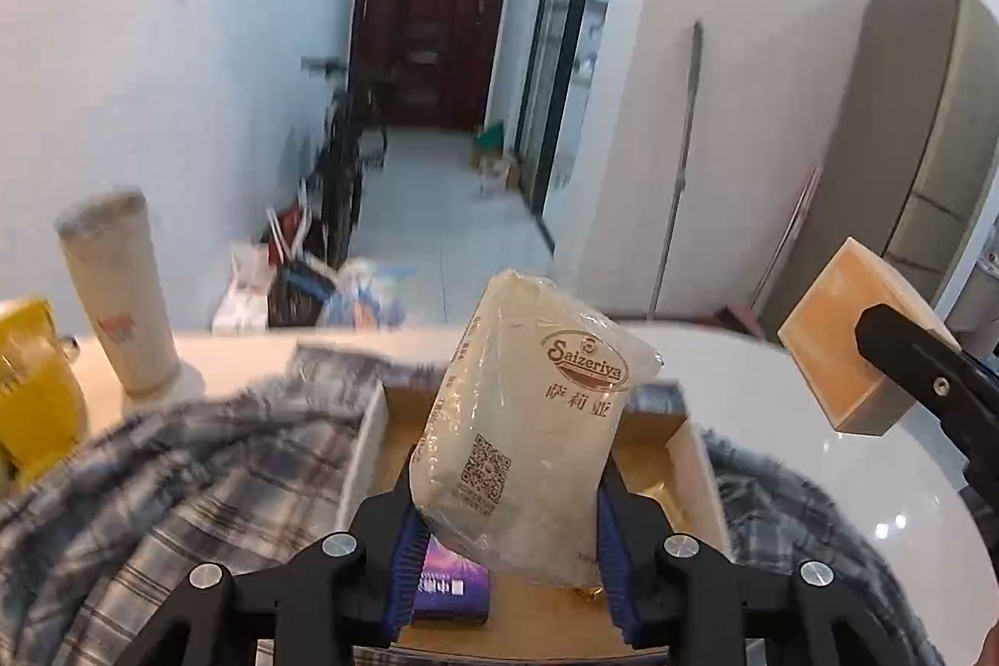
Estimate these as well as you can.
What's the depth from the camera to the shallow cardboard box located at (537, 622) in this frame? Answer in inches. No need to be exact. The camera is 10in from the shallow cardboard box located at (537, 622).
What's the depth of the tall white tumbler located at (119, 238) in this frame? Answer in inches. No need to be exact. The camera is 10in from the tall white tumbler located at (119, 238).
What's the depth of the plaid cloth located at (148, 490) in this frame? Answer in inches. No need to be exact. The camera is 9in from the plaid cloth located at (148, 490).
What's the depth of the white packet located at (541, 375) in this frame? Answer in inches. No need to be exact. The camera is 4in from the white packet located at (541, 375).
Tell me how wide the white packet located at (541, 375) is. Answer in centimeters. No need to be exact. That'd be about 4cm.
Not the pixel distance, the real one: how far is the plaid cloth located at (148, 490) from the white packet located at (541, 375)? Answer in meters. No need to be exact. Approximately 0.28m.
